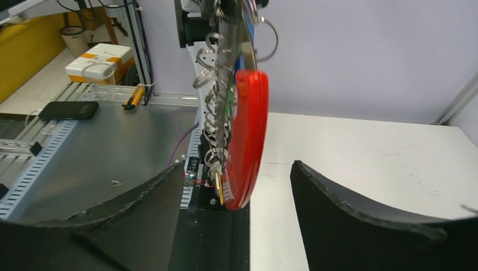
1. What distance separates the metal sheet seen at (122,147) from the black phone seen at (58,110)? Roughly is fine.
25 centimeters
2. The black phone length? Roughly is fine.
16 centimeters
